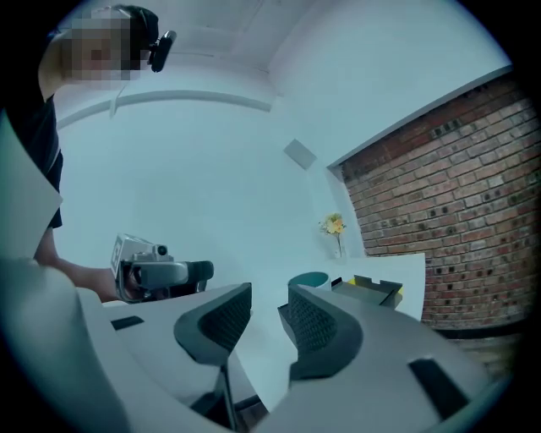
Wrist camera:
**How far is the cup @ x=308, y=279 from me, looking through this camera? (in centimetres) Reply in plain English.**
Measured from the camera, the cup @ x=308, y=279 is 23.3 centimeters away.

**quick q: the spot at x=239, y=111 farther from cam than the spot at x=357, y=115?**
Yep.

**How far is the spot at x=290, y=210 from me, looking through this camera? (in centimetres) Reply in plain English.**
Seen from the camera, the spot at x=290, y=210 lies at a depth of 77.6 centimeters.

